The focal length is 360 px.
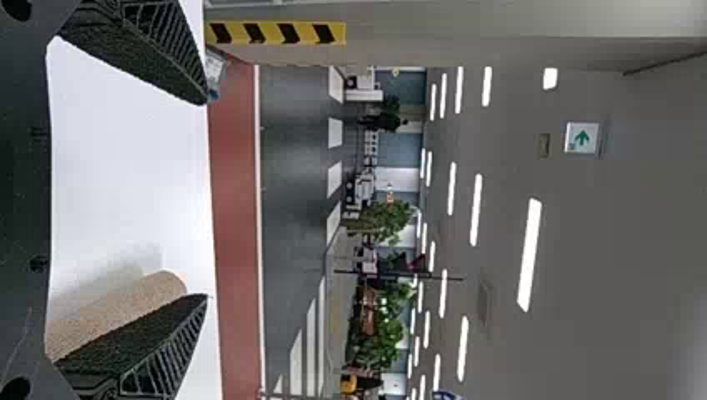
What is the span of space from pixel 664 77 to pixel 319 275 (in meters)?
5.106

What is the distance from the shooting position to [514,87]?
4.753 m

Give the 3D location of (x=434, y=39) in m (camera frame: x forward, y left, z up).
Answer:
(1.869, -0.419, 0.829)

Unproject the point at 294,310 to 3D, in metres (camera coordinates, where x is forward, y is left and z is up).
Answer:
(4.595, 0.757, -1.433)

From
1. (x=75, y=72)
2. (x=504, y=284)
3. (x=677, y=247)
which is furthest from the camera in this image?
(x=504, y=284)

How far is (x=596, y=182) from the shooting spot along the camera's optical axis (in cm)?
281.8

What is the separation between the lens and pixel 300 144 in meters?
4.588

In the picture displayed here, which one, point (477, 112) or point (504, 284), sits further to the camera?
point (477, 112)

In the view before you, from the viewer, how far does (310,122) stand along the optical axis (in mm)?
5120

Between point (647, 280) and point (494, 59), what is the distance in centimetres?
168.8

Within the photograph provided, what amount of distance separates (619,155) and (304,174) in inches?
135.78

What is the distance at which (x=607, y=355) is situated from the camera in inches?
101.04

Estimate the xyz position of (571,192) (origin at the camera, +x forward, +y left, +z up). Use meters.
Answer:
(3.192, -1.934, 0.053)

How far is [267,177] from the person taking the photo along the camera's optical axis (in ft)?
11.177

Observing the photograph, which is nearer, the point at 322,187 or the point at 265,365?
the point at 265,365

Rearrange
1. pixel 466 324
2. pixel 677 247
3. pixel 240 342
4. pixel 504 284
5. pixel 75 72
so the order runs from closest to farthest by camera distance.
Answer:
1. pixel 75 72
2. pixel 677 247
3. pixel 240 342
4. pixel 504 284
5. pixel 466 324

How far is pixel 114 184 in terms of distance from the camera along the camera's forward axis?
0.313 metres

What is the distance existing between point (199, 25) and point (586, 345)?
11.327ft

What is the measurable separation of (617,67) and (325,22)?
192.4cm

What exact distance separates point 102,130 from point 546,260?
401.2 cm

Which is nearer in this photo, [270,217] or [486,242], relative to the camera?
[270,217]

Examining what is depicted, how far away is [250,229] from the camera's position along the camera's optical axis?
121.13 inches

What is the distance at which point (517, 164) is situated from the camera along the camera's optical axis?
4548 millimetres
